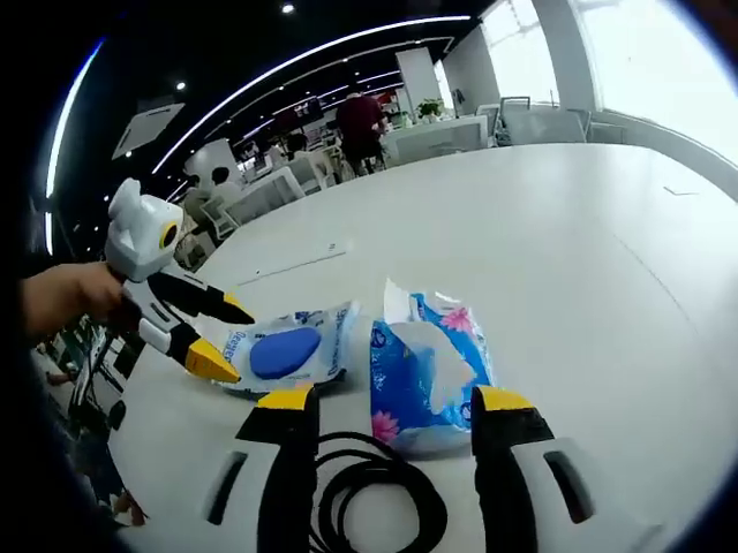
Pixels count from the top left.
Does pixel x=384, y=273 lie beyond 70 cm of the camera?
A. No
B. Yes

A. No

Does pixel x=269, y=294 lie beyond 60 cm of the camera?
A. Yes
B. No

B. No

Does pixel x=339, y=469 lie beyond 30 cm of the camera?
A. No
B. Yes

A. No

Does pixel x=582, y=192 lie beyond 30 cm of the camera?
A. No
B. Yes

B. Yes

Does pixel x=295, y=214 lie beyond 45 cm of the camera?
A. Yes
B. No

A. Yes

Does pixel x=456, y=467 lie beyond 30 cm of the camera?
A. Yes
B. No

B. No

